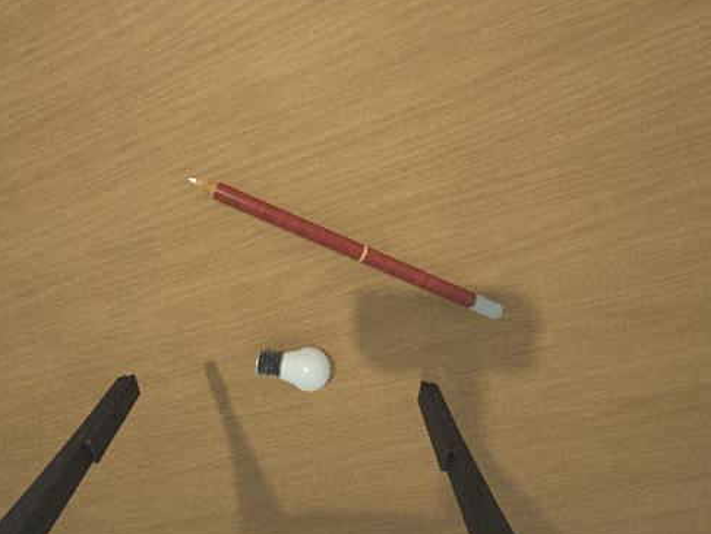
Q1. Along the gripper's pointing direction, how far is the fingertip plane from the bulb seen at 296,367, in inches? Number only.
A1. 1.1

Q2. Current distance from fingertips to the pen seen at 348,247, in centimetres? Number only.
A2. 5.9

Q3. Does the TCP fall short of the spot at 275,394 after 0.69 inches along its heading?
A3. yes

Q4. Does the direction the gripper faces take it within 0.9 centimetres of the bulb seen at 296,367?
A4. no

